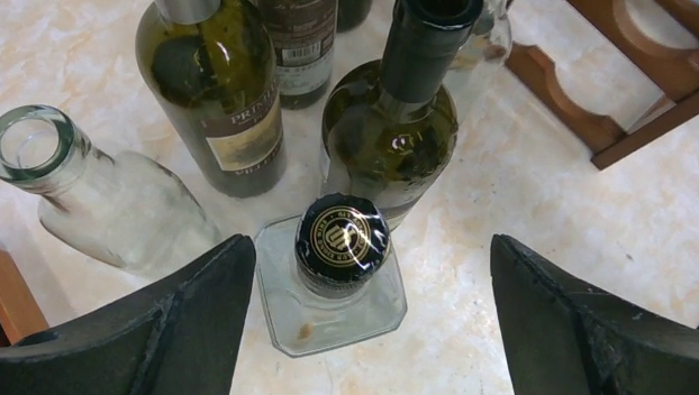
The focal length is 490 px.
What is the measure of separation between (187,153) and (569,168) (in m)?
0.36

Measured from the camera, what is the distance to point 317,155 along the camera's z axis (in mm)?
450

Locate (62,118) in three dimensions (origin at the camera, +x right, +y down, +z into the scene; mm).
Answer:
(-101, -28, 174)

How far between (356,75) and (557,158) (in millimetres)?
301

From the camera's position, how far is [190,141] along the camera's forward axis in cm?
31.0

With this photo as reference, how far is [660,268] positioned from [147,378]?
0.49m

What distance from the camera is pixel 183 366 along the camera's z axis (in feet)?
0.32

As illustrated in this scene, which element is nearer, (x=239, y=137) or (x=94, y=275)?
(x=239, y=137)

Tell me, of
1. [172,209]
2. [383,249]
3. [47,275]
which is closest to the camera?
[383,249]

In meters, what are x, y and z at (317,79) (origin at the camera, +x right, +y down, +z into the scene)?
(-0.027, -0.102, 0.416)

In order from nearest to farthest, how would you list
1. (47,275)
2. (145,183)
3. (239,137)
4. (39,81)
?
(145,183) < (239,137) < (47,275) < (39,81)

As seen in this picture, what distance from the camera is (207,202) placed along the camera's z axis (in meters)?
0.43

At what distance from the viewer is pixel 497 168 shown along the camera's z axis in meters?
0.46

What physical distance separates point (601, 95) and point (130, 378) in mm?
530

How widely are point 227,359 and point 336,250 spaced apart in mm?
42

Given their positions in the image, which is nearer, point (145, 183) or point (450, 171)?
point (145, 183)

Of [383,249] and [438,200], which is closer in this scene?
[383,249]

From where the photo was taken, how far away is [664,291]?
0.44m

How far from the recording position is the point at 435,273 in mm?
428

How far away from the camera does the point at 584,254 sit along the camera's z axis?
0.44 m

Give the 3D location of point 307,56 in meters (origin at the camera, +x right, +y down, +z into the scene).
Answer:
(-0.032, -0.109, 0.372)

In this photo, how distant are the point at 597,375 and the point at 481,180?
0.39 metres

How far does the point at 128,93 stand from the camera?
45.2 cm
